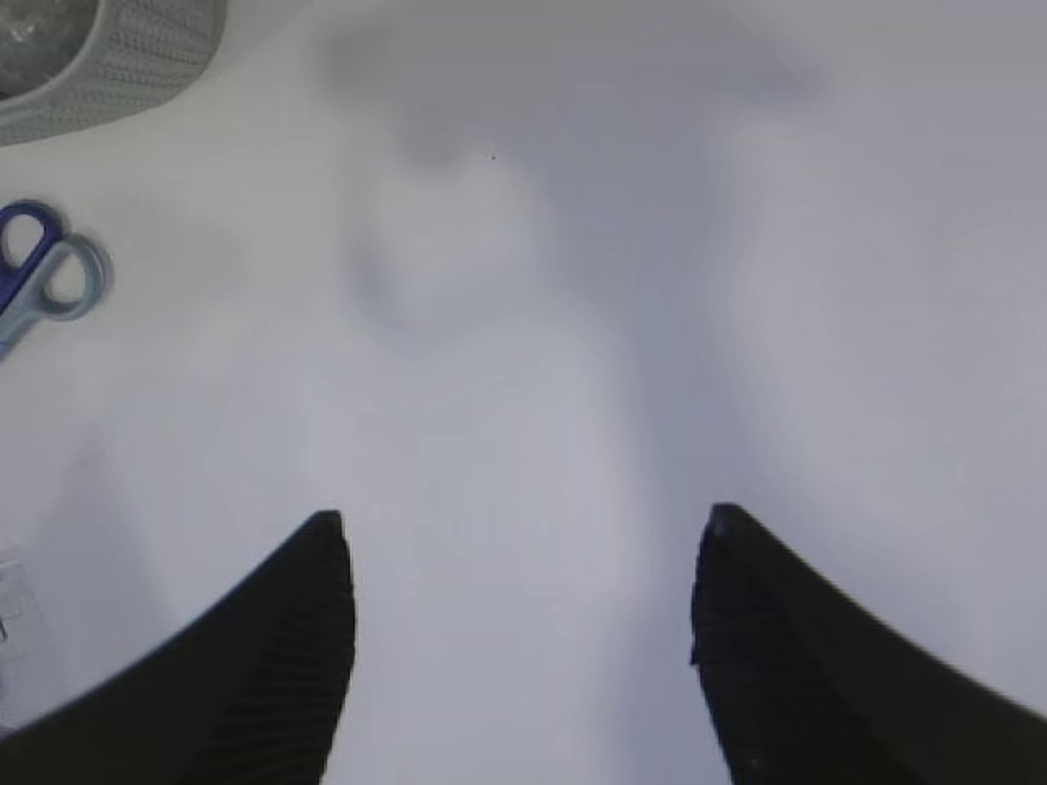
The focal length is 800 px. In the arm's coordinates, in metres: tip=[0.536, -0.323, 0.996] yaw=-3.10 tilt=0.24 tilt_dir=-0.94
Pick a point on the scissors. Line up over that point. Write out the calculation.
Scissors: at (26, 301)
Going straight down, the gripper lands at: (576, 310)
Offset right in the picture ≈ -0.223 m
Offset up in the picture ≈ 0.000 m
Picture right, in the arm's axes = (cos(yaw), sin(yaw)) = (cos(-3.10), sin(-3.10)) = (-0.999, -0.042)
Picture up, in the arm's axes = (-sin(yaw), cos(yaw)) = (0.042, -0.999)
Move = offset right · picture right + offset up · picture up = -0.223 · (-0.999, -0.042) + 0.000 · (0.042, -0.999) = (0.223, 0.009) m
Goal = tip + move = (0.536, -0.323) + (0.223, 0.009) = (0.759, -0.314) m
Length of the move = √(0.223² + 0.009²) = 0.223 m
Lined up before the move (within 0.02 m)? 0.223 ≥ 0.02, so no
